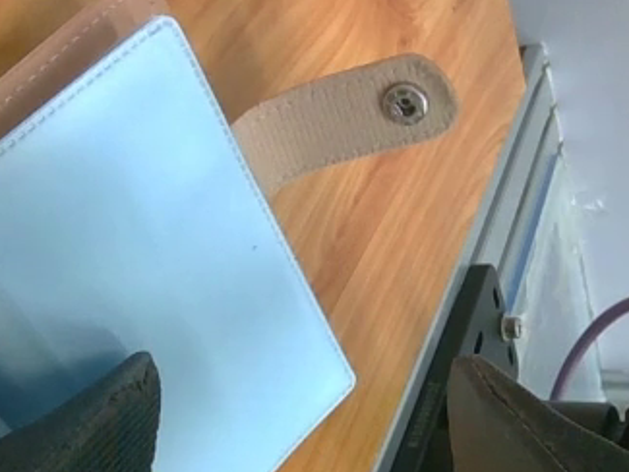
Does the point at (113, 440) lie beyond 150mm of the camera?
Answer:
nope
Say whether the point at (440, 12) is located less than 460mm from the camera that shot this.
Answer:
yep
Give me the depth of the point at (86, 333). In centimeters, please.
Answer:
Looks like 13.9cm.
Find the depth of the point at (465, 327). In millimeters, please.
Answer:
344mm from the camera.
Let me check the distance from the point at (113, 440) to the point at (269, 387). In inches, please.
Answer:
Estimated: 2.4in.
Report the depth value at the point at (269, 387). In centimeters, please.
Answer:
Close to 17.4cm.
